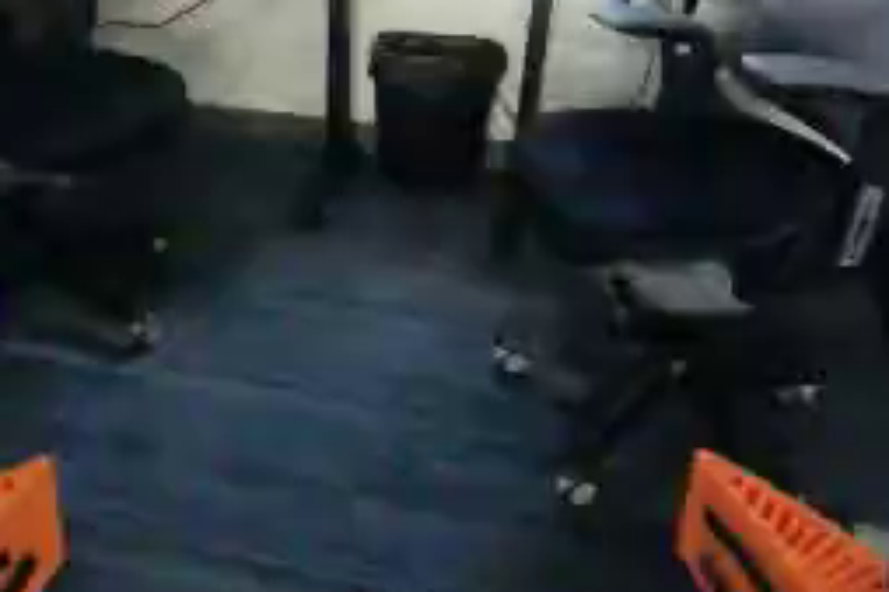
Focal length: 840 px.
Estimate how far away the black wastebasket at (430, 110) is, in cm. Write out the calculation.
Physical span ≈ 32.3 cm
Edge pixels: (376, 110), (491, 110)
Span in pixels = 491 - 376 = 115 px
Depth = focal length * physical span / span in pixels = 840 * 32.3 / 115 = 235.9 cm
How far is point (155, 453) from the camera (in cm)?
149.4
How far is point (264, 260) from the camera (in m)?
2.075
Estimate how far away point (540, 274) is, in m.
2.058
